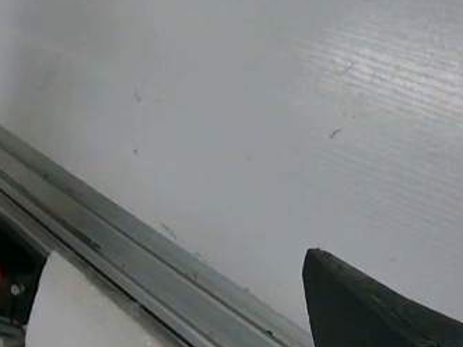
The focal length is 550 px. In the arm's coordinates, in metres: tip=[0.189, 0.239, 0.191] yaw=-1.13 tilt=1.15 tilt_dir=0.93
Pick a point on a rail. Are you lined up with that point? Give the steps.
Rail: pixel (126, 251)
Where the gripper would land if it went straight down: (412, 247)
Offset right in the picture ≈ -0.217 m
Offset up in the picture ≈ -0.008 m
Picture right, in the arm's axes = (cos(yaw), sin(yaw)) = (cos(-1.13), sin(-1.13)) = (0.427, -0.904)
Picture up, in the arm's axes = (-sin(yaw), cos(yaw)) = (0.904, 0.427)
Move = offset right × picture right + offset up × picture up = -0.217 × (0.427, -0.904) + (-0.008) × (0.904, 0.427) = (-0.100, 0.193) m
New position = tip + move = (0.189, 0.239) + (-0.100, 0.193) = (0.089, 0.432) m
Distance to move = √((-0.100)² + 0.193²) = 0.217 m
Lined up (within 0.02 m)? 0.217 ≥ 0.02, so no
